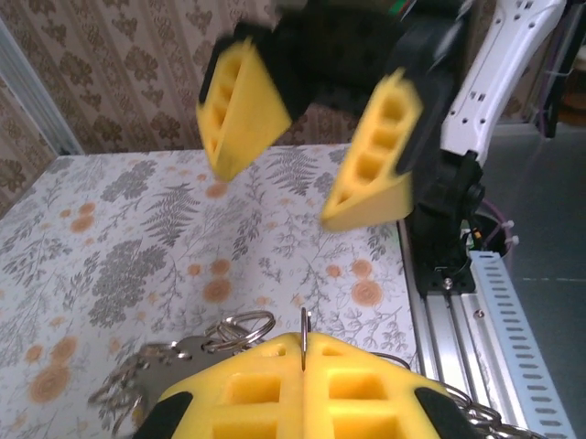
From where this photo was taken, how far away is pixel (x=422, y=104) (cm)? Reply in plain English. The depth of pixel (x=422, y=104) is 13.0 centimetres.
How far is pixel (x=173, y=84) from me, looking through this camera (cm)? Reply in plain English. The picture puts pixel (x=173, y=84) at a depth of 72.0 centimetres.
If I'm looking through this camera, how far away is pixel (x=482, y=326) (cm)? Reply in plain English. The estimated depth of pixel (x=482, y=326) from the camera is 41.9 centimetres.
